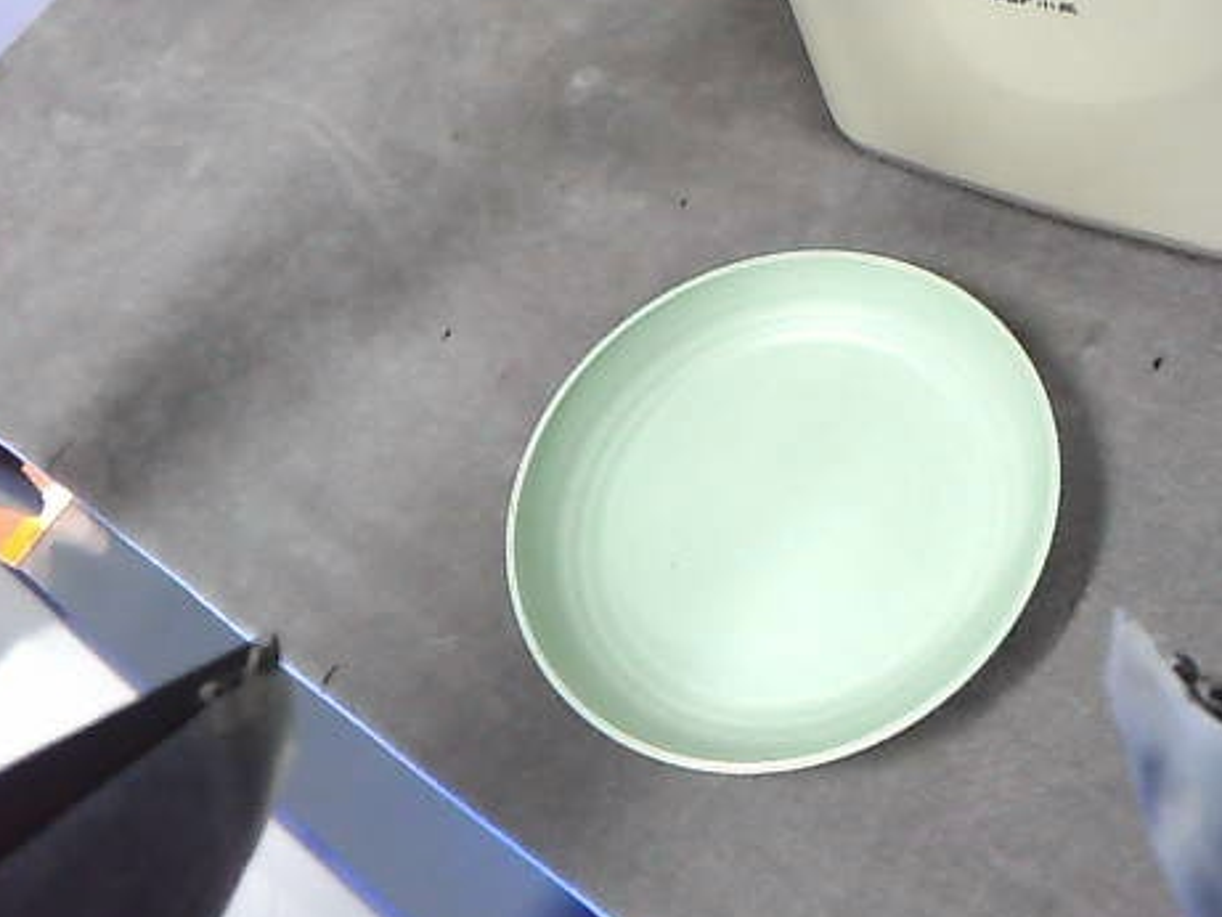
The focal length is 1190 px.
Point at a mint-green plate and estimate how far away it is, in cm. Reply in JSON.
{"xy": [783, 507], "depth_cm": 42.8}
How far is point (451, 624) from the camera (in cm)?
46.1
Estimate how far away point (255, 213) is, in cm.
62.3
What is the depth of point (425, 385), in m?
0.526
